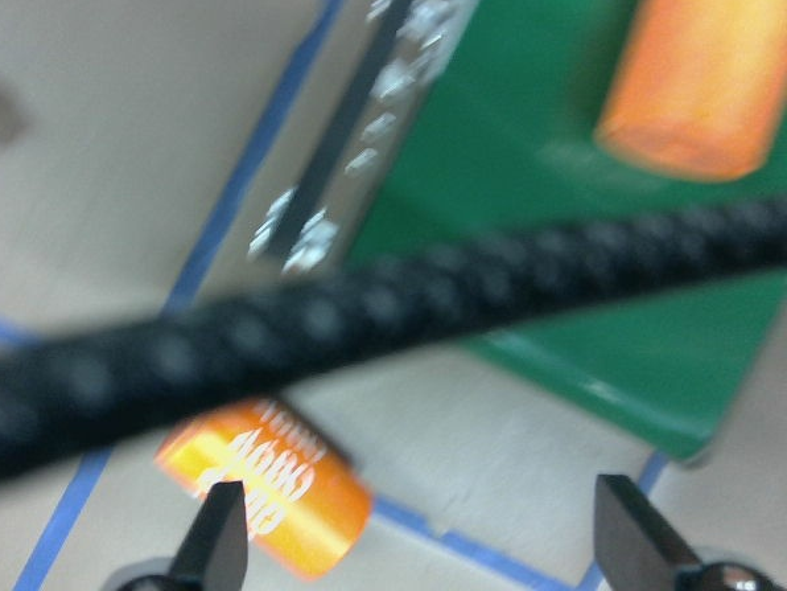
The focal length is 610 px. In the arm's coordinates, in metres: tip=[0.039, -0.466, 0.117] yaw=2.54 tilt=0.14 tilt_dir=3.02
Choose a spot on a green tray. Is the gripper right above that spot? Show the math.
Green tray: pixel (501, 154)
Where the gripper would land: (364, 387)
Gap right in the picture ≈ 0.040 m
Gap up in the picture ≈ 0.095 m
Picture right, in the arm's axes = (cos(yaw), sin(yaw)) = (cos(2.54), sin(2.54)) = (-0.824, 0.566)
Picture up, in the arm's axes = (-sin(yaw), cos(yaw)) = (-0.566, -0.824)
Move = gap right · picture right + gap up · picture up = 0.040 · (-0.824, 0.566) + 0.095 · (-0.566, -0.824) = (-0.087, -0.056) m
Target = tip + move = (0.039, -0.466) + (-0.087, -0.056) = (-0.048, -0.522) m
Distance to move = √((-0.087)² + (-0.056)²) = 0.103 m
Lined up (within 0.02 m)? 0.103 ≥ 0.02, so no
